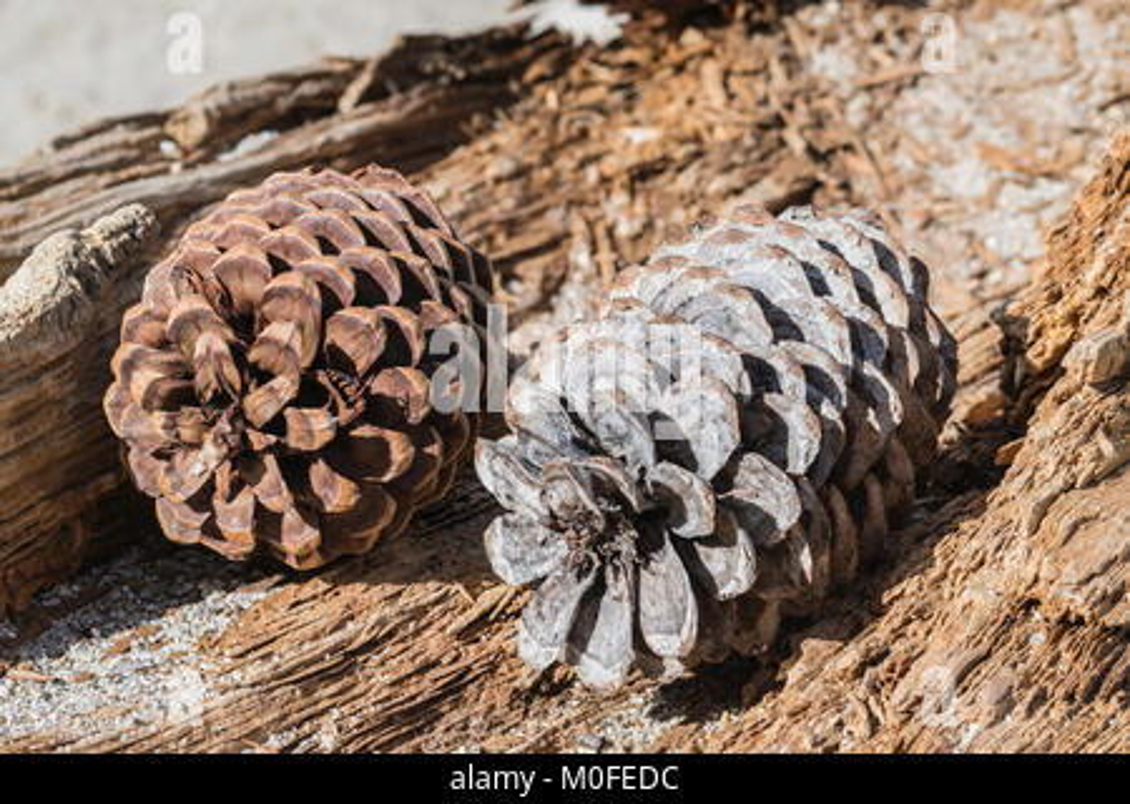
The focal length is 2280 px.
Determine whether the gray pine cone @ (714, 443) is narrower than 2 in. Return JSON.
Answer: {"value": false}
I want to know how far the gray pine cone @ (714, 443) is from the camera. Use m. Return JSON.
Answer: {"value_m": 0.442}
